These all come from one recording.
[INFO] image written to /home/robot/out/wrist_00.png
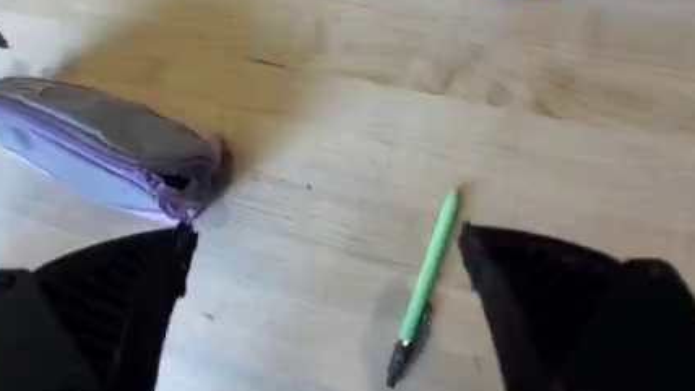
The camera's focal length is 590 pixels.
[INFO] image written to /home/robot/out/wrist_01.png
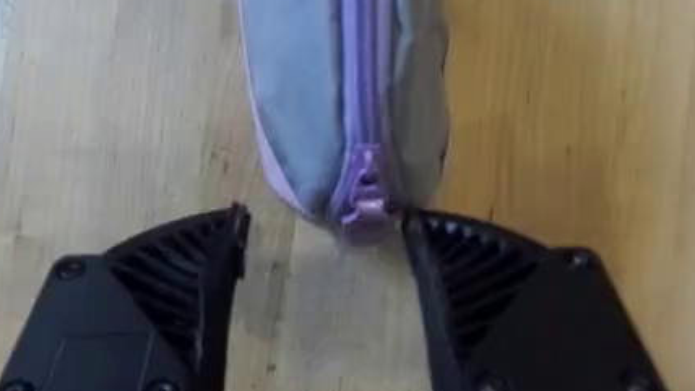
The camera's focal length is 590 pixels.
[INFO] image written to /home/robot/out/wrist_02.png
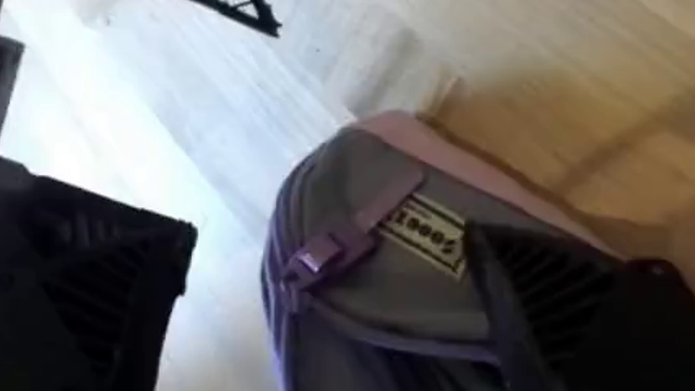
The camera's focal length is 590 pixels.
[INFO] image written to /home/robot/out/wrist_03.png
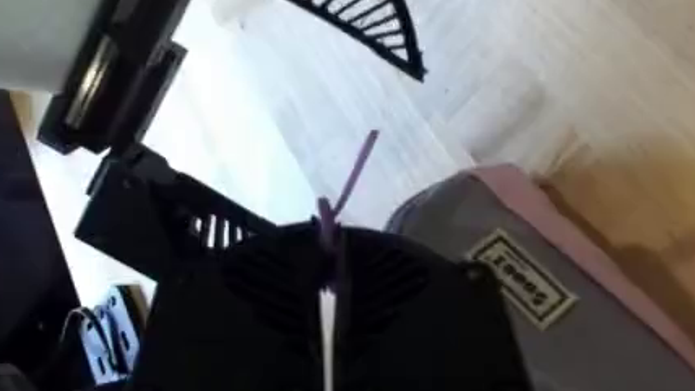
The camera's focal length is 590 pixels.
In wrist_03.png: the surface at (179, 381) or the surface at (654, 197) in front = The surface at (179, 381)
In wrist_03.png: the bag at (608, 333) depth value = 20.7 cm
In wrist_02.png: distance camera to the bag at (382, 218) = 21.6 cm
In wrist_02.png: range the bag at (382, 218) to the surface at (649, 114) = 10.1 cm
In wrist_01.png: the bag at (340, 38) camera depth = 19.4 cm
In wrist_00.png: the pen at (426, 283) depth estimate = 42.7 cm
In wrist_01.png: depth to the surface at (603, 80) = 29.3 cm
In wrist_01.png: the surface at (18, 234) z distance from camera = 25.7 cm
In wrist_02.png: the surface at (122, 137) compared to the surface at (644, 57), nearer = The surface at (644, 57)
